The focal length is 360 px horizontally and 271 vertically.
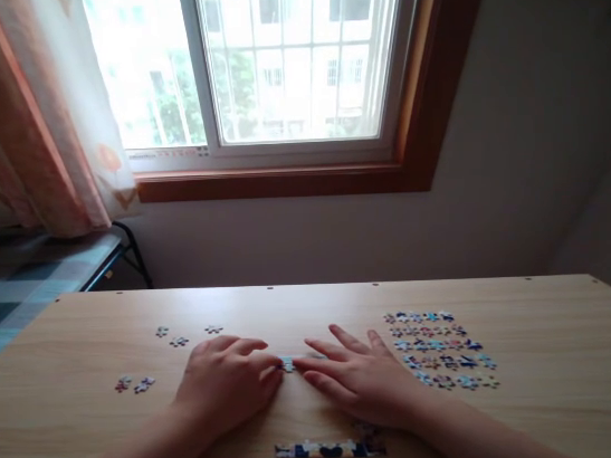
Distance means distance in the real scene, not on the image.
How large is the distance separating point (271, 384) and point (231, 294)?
0.245 m

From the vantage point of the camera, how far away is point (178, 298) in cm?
54.8

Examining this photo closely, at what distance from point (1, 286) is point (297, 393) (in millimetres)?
863

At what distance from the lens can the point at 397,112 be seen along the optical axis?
1.223m

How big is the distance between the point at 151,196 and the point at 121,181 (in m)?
0.097

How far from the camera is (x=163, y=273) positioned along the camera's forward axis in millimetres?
1225

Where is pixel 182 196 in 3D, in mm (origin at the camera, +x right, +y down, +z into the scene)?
(-394, -132, 1160)

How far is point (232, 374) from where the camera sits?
12.00 inches

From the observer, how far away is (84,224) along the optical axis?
1.007 metres

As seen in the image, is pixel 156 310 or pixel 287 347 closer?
pixel 287 347

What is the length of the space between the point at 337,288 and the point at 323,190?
2.189ft

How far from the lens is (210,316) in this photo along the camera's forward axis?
0.499 metres

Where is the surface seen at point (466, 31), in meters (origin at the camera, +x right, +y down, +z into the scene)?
(0.373, -0.602, 1.035)

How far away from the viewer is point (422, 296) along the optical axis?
56.1cm

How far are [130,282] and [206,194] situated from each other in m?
0.476

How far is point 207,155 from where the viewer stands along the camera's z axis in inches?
47.70

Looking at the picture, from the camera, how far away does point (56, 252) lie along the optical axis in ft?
3.240

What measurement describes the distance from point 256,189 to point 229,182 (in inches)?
3.43

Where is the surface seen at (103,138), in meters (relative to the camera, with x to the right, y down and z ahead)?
(-0.582, -0.339, 1.073)
